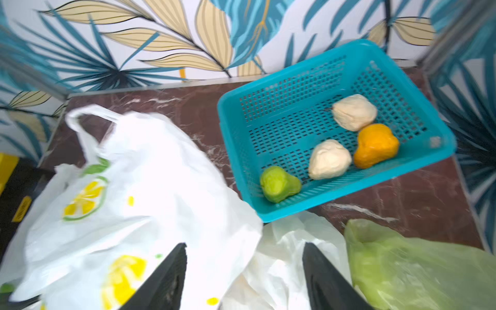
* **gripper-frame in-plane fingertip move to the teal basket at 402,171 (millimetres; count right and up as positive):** (249, -60)
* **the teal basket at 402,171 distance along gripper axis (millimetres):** 173
